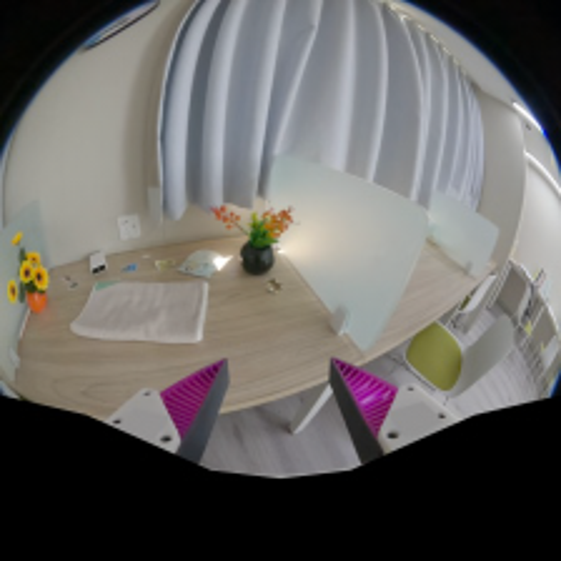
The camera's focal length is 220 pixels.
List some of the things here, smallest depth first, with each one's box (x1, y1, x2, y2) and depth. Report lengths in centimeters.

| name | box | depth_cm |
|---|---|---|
| frosted divider panel | [268, 155, 428, 351] | 41.3 |
| white towel | [70, 280, 208, 343] | 41.6 |
| small white box | [90, 253, 108, 273] | 53.9 |
| orange flower bouquet | [210, 205, 293, 275] | 57.8 |
| black vase | [240, 243, 275, 275] | 60.9 |
| white wall socket | [118, 215, 140, 240] | 62.2 |

